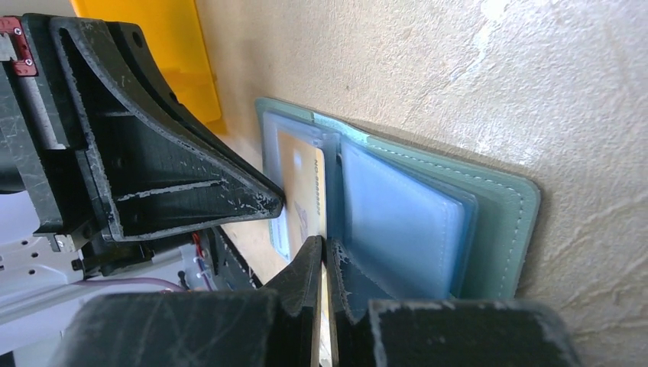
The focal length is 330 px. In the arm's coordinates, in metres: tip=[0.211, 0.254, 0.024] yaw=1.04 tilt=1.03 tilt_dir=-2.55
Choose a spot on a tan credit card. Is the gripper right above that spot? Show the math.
Tan credit card: at (300, 156)
Going straight down, the gripper lands at: (355, 235)
Error right in the image ≈ -0.028 m
Error up in the image ≈ 0.034 m
Image right, in the arm's axes = (cos(yaw), sin(yaw)) = (cos(1.04), sin(1.04)) = (0.506, 0.862)
Image up, in the arm's axes = (-sin(yaw), cos(yaw)) = (-0.862, 0.506)
Move = error right * image right + error up * image up = -0.028 * (0.506, 0.862) + 0.034 * (-0.862, 0.506) = (-0.043, -0.007) m
New position = tip + move = (0.211, 0.254) + (-0.043, -0.007) = (0.168, 0.247) m
Distance to move = sqrt((-0.043)^2 + (-0.007)^2) = 0.044 m
Lined up (within 0.02 m)? 0.044 >= 0.02, so no
